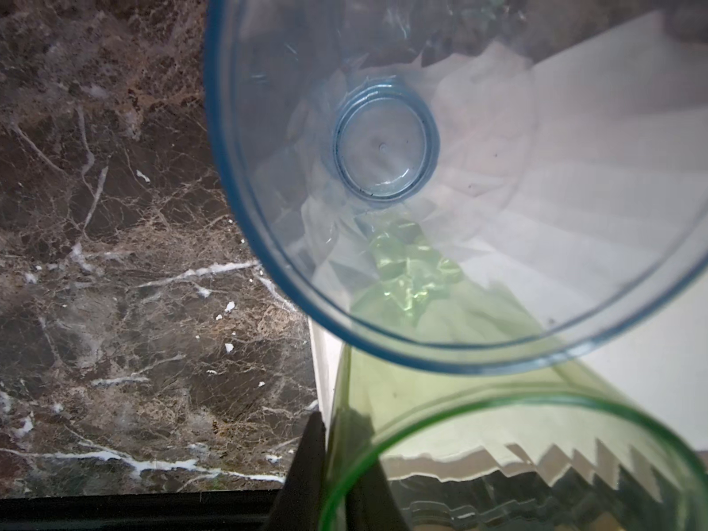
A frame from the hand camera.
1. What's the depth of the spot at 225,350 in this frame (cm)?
21.7 centimeters
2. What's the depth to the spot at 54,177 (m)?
0.177 meters
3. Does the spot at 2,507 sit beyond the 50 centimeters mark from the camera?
nope
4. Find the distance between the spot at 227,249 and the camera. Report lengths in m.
0.194 meters
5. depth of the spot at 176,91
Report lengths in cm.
16.6 centimeters
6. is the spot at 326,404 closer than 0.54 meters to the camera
yep
